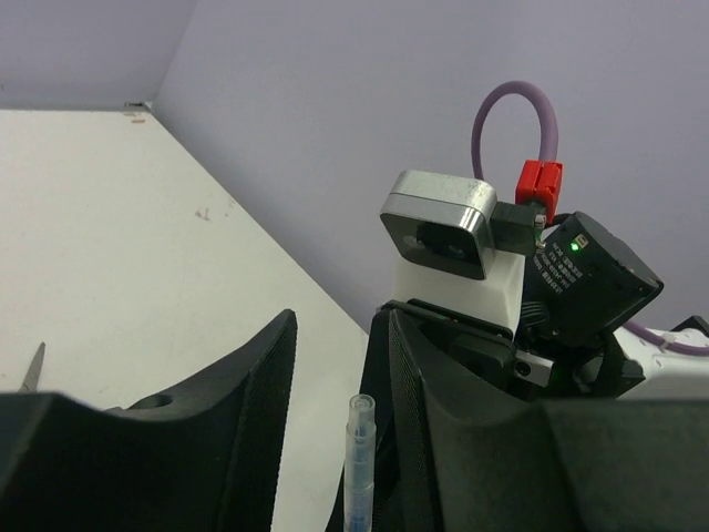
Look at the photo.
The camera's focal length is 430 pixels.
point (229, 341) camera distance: 56.7 centimeters
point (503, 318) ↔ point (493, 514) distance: 14.4 centimeters
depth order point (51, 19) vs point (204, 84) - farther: point (204, 84)
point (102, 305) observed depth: 49.0 centimeters
